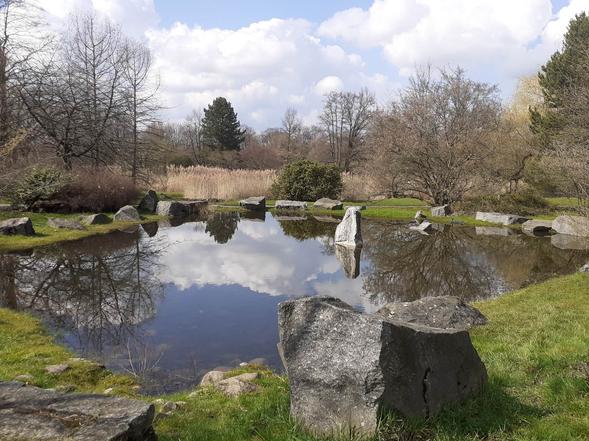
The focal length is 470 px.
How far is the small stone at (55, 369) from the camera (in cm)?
674.2
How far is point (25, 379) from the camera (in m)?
6.098
